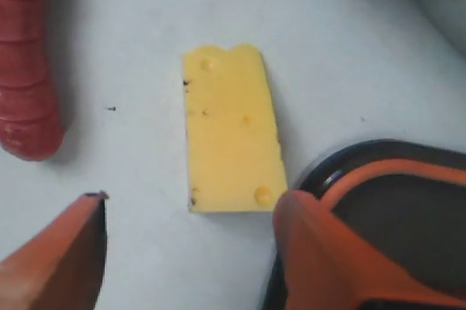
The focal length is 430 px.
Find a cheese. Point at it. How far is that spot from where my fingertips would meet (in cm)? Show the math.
Where the fingertips would meet: pixel (197, 223), depth ≈ 12.0 cm
Cheese: pixel (236, 169), depth ≈ 15.1 cm
Forward = object depth - fingertip depth = 15.1 - 12.0 = 3.1 cm
Right of the fingertips ≈ 1.4 cm
Down from the fingertips ≈ -1.1 cm
Distance = √(forward² + right² + down²) = √(3.1² + 1.4² + (-1.1)²) = 3.6 cm
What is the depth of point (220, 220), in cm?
19.1
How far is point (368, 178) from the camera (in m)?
0.179
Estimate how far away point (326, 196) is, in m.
0.180
